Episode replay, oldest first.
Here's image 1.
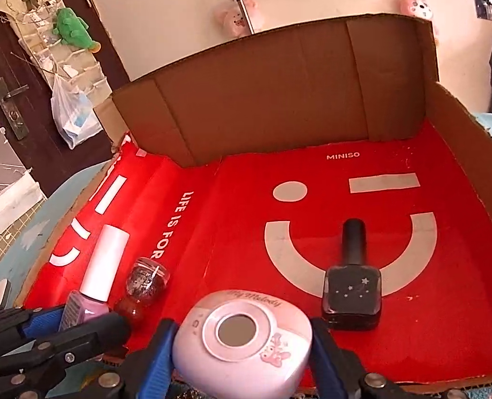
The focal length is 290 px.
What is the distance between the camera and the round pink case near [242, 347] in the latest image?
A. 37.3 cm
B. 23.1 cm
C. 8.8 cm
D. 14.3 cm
C

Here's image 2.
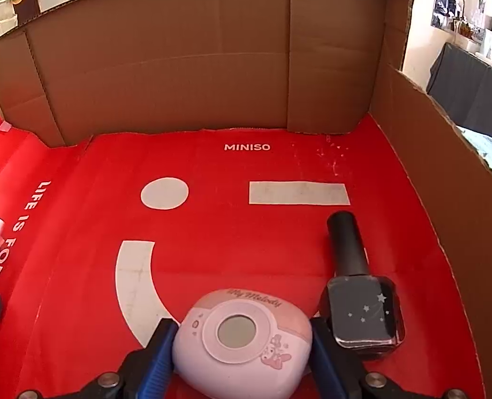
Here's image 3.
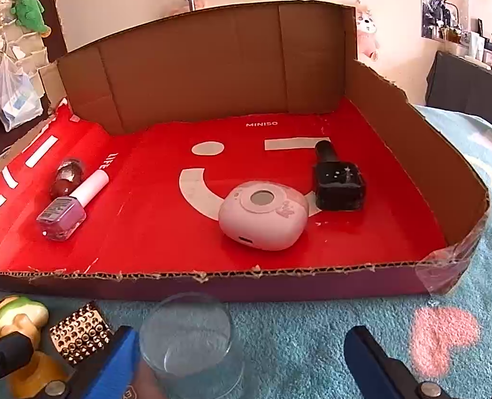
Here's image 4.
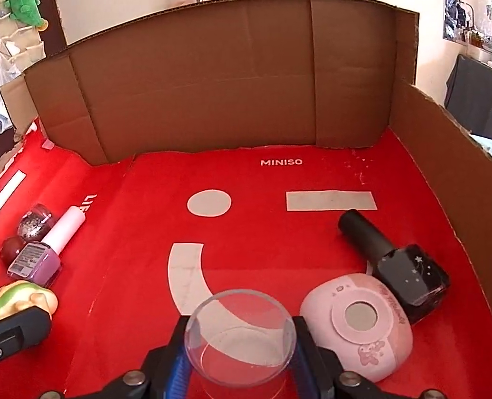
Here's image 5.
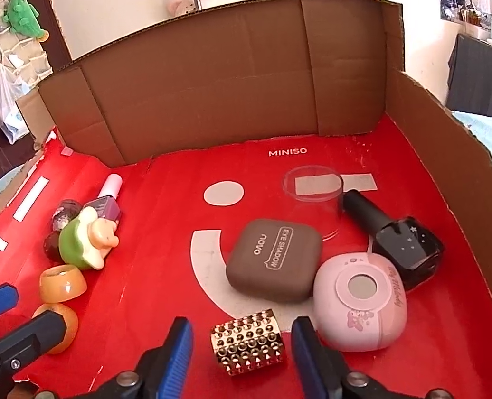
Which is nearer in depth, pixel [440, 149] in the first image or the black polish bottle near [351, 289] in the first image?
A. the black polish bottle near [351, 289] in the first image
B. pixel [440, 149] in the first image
A

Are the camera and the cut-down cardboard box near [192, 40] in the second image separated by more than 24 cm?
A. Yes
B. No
B

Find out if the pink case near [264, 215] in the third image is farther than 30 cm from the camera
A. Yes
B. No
B

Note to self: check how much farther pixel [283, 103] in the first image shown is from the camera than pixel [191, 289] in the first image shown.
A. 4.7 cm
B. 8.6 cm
B

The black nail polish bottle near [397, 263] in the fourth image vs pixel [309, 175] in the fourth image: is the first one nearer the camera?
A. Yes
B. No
A

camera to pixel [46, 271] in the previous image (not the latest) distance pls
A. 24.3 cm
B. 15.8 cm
B

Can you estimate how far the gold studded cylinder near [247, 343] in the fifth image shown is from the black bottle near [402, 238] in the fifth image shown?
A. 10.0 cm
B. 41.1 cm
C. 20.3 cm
A

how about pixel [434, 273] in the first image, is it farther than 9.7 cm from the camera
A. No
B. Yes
B

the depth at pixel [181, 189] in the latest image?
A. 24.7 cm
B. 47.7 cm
A

